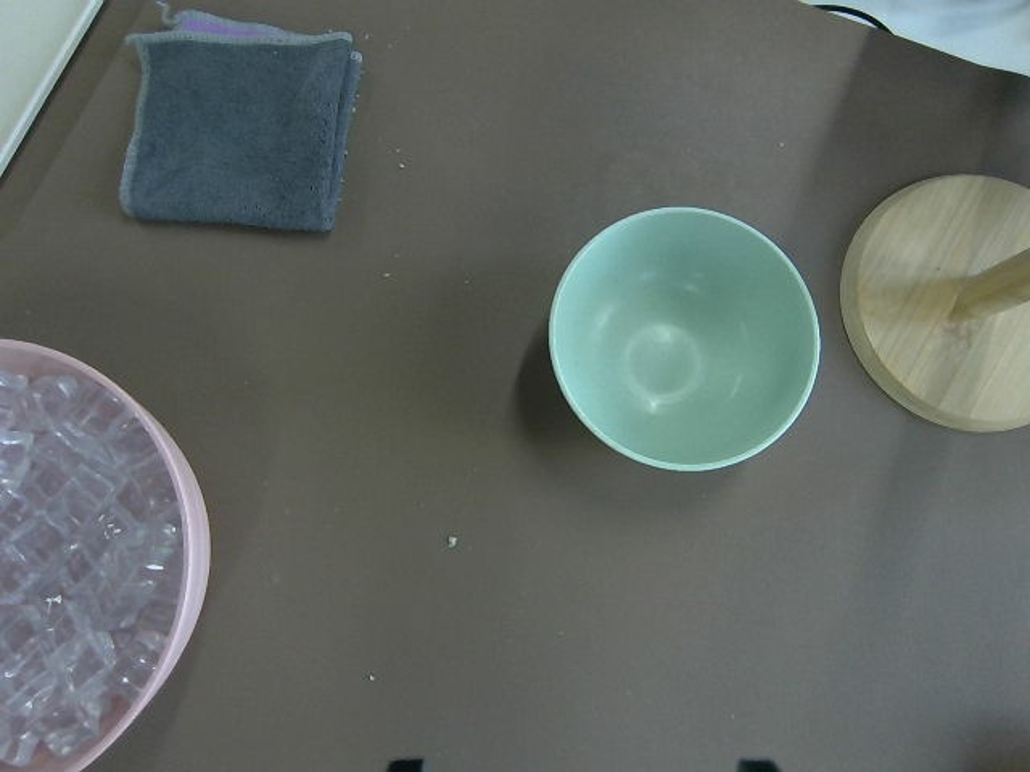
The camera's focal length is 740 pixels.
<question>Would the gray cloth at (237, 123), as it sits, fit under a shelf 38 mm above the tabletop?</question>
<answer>Yes.</answer>
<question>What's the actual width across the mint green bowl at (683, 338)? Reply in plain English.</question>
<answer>It's about 133 mm across.</answer>
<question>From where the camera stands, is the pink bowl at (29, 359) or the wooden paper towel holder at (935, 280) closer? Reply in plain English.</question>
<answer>Pretty sure it's the pink bowl.</answer>
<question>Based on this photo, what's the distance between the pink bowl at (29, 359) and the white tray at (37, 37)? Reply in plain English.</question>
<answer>I'd say 246 mm.</answer>
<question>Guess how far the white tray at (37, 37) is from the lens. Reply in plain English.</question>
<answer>It's roughly 455 mm from the lens.</answer>
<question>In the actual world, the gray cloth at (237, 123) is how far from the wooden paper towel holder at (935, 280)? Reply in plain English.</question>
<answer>About 413 mm apart.</answer>
